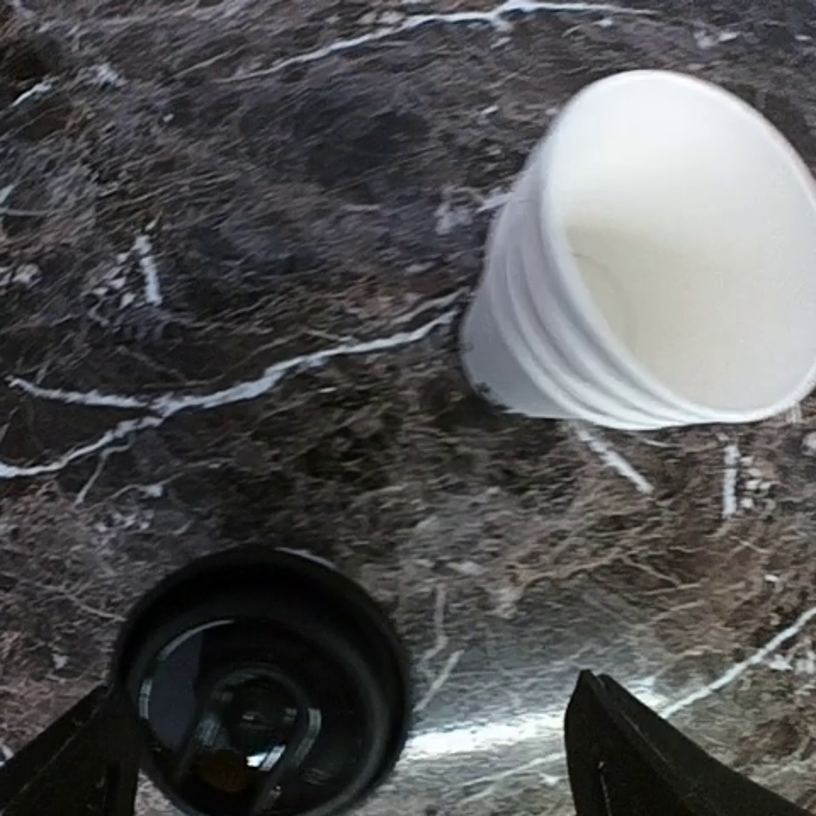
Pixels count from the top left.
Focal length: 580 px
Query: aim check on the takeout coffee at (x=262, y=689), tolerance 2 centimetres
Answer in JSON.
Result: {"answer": false}
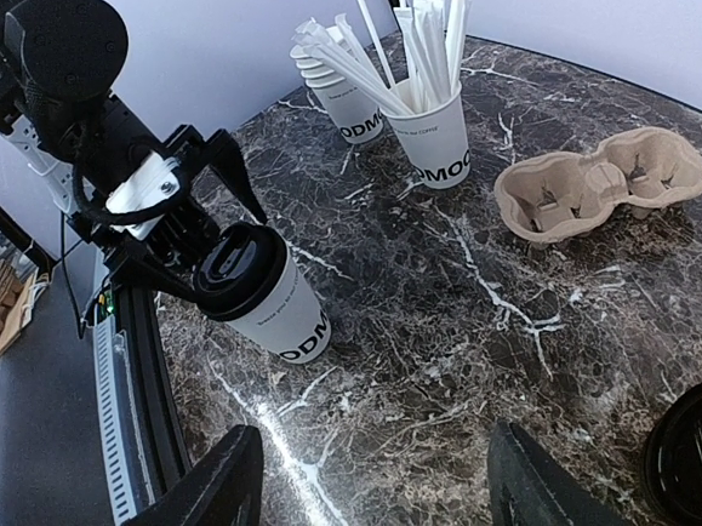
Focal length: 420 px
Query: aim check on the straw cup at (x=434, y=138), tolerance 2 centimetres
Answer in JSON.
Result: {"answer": false}
